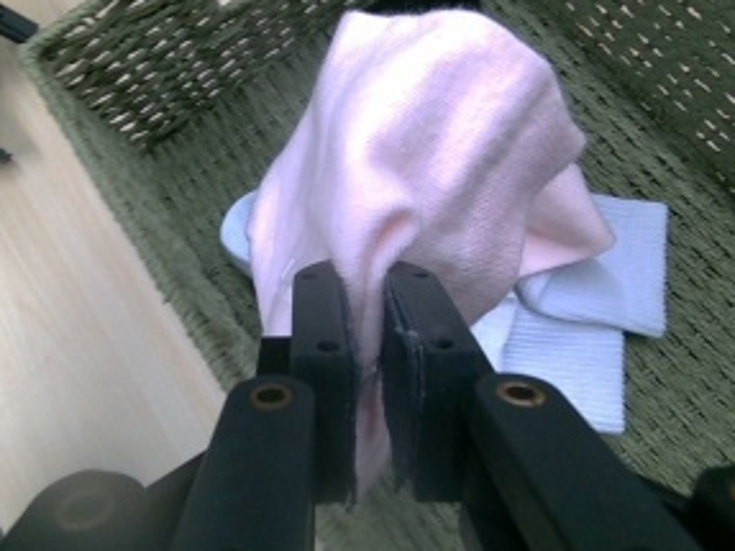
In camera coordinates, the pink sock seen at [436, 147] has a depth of 0.13 m.
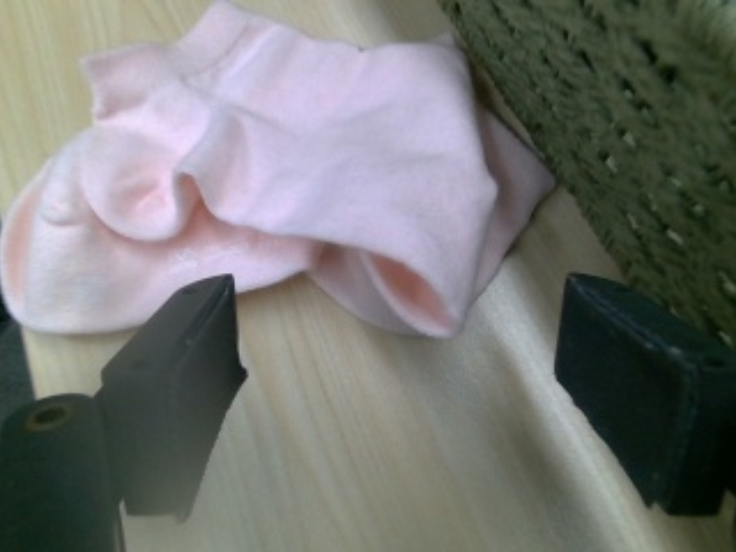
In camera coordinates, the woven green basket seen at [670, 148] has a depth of 0.10 m.
